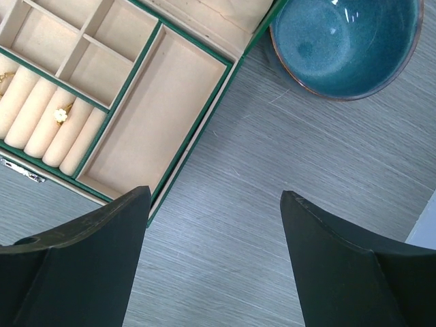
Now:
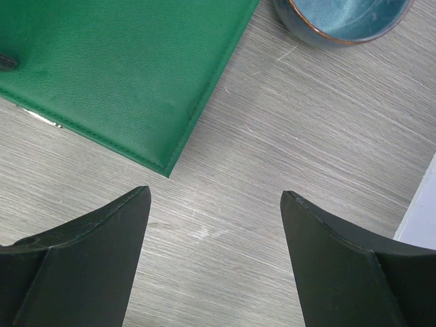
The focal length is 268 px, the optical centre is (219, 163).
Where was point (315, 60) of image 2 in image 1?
[309, 104]
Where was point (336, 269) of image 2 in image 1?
on the gripper
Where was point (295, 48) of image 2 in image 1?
[288, 90]
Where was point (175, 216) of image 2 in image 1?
[159, 257]
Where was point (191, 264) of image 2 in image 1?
[175, 303]
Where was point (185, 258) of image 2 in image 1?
[169, 297]
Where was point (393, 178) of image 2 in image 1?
[384, 222]
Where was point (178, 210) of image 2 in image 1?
[162, 251]
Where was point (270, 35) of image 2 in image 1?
[262, 77]
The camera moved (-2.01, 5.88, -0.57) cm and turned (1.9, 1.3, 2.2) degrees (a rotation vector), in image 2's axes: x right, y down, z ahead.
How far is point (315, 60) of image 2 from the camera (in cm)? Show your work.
Same point in image 1: (309, 104)
Lens distortion: small
Without the rotation = (309, 104) rotated by (-1.9, -1.3, -2.2) degrees = (300, 110)
Shift in y = 110 − 60 = 50 px
Pixels from centre = 110 − 163 = -53 px
Depth = (focal length × move down − pixels from centre × move ahead) / shift = (268 × 5.88 − (-53) × (-0.57)) / 50 = (1575.84 − 30.21) / 50 = 1545.63 / 50 = 30.9 cm
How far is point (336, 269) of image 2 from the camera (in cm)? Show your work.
Same point in image 1: it moves with the camera, so can't triangulate
Estimated depth ≈ 8.1 cm
